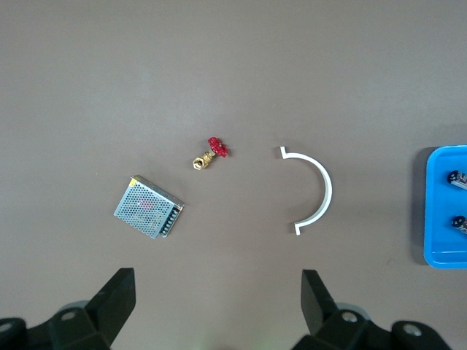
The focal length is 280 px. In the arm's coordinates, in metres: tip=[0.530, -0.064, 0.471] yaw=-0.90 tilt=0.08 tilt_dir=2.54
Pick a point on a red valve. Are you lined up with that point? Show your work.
Red valve: pixel (220, 149)
Where the gripper would land: (247, 182)
Error right in the picture ~ -0.056 m
Error up in the picture ~ 0.075 m
Picture right, in the arm's axes = (cos(yaw), sin(yaw)) = (cos(-0.90), sin(-0.90)) = (0.622, -0.783)
Picture up, in the arm's axes = (-sin(yaw), cos(yaw)) = (0.783, 0.622)
Move = error right * picture right + error up * picture up = -0.056 * (0.622, -0.783) + 0.075 * (0.783, 0.622) = (0.024, 0.090) m
Target = tip + move = (0.530, -0.064) + (0.024, 0.090) = (0.554, 0.026) m
Length of the move = sqrt(0.024**2 + 0.090**2) = 0.093 m
Lined up (within 0.02 m)? 0.093 >= 0.02, so no
